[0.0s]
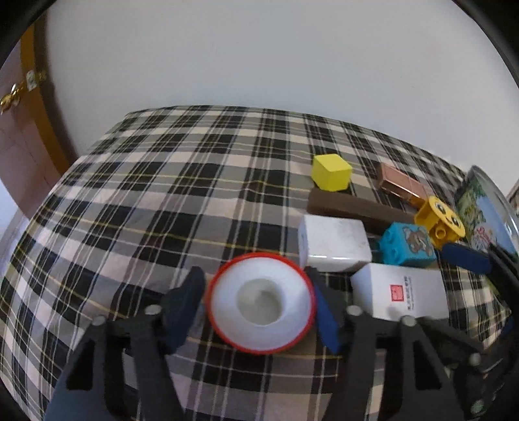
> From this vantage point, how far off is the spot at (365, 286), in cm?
~10.4 cm
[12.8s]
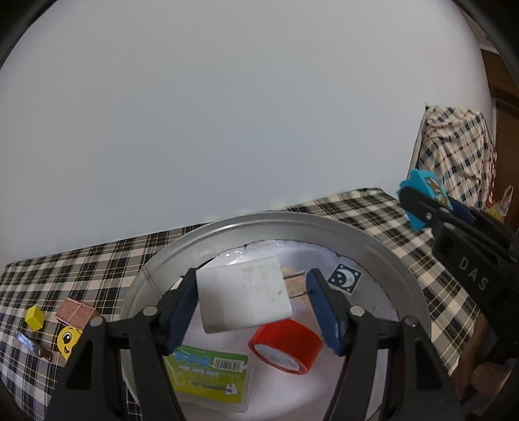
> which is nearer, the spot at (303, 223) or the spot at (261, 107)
The spot at (303, 223)
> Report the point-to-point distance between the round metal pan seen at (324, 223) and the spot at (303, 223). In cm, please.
~2.9 cm
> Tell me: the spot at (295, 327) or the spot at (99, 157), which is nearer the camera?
The spot at (295, 327)
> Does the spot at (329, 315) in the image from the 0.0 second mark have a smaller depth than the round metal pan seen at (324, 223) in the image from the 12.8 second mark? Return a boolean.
True
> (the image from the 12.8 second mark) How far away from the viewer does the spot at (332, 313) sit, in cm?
~7.6 cm
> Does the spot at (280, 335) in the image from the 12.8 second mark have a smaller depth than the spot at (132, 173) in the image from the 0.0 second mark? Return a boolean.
True
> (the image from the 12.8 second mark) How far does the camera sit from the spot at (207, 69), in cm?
~24.1 cm
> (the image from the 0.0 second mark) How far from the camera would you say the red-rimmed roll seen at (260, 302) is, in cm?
~10.0 cm
